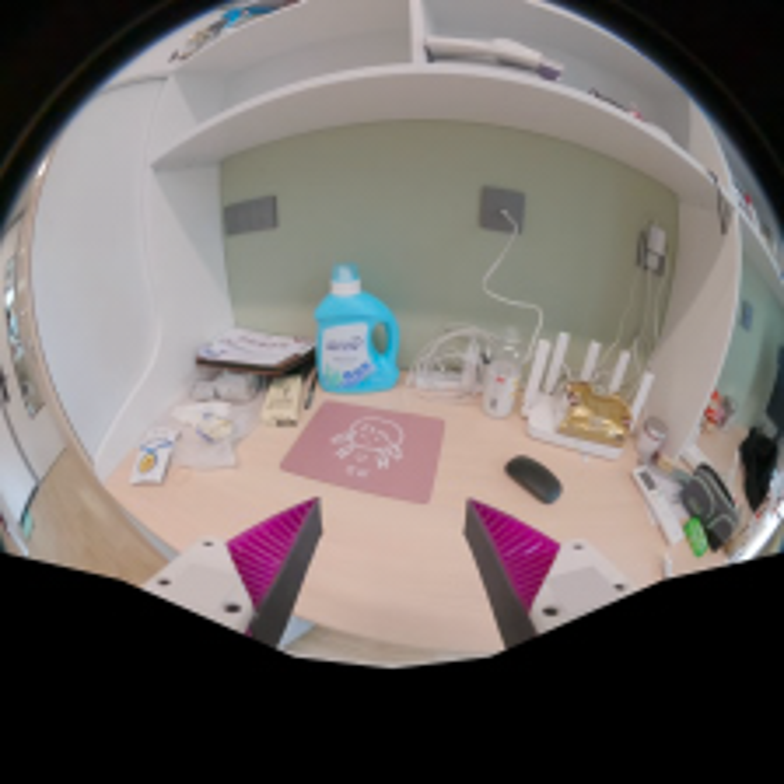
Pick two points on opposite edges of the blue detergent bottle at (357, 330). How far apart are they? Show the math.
True span ≈ 24.5 cm
Edges: (357, 274), (357, 390)
Span in the image = 390 − 274 = 116 px
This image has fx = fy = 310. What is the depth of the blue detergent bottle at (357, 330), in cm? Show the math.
Distance from the camera = focal length × true span / span in the image = 310 × 24.5 / 116 = 65.5 cm
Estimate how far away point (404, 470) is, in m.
0.498
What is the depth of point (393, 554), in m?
0.369
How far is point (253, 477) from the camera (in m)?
0.472
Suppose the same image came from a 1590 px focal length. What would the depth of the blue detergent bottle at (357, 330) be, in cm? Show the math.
Distance from the camera = focal length × true span / span in the image = 1590 × 24.5 / 116 = 335.8 cm
